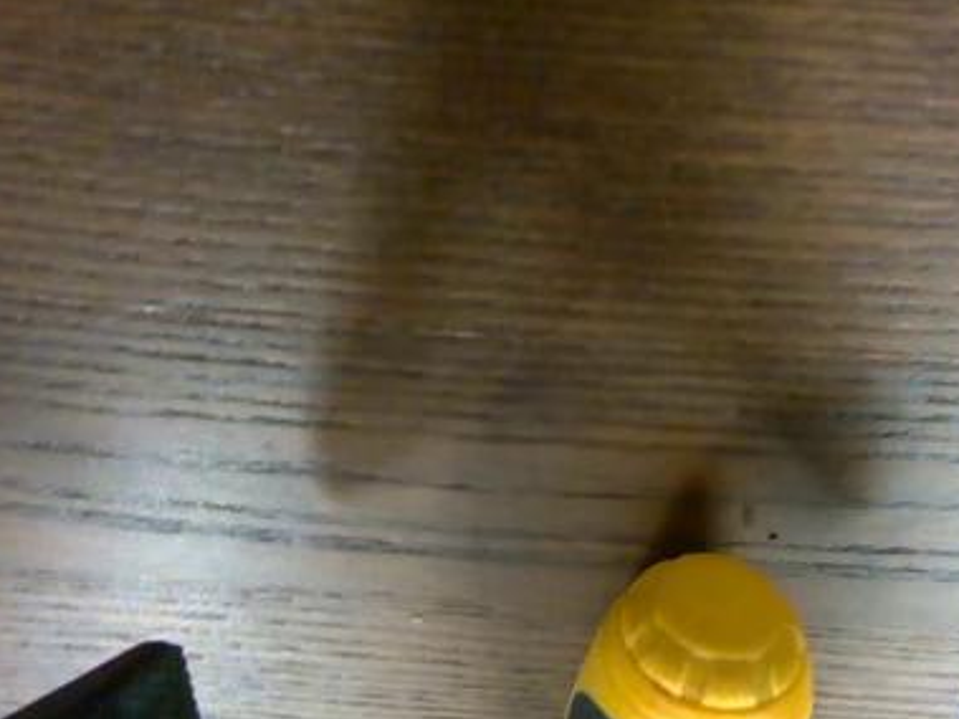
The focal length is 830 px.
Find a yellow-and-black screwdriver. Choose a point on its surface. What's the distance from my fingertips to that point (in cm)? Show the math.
Where the fingertips would meet: at (580, 682), depth ≈ 9.5 cm
Yellow-and-black screwdriver: at (694, 689), depth ≈ 8.8 cm
Ahead = object depth - fingertip depth = 8.8 - 9.5 = -0.7 cm
Right of the fingertips ≈ 1.2 cm
Down from the fingertips ≈ -0.2 cm
Straight-line distance = sqrt(ahead^2 + right^2 + down^2) = sqrt((-0.7)^2 + 1.2^2 + (-0.2)^2) = 1.4 cm
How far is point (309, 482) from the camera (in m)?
0.112
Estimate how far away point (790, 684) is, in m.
0.090
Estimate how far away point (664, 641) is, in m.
0.090
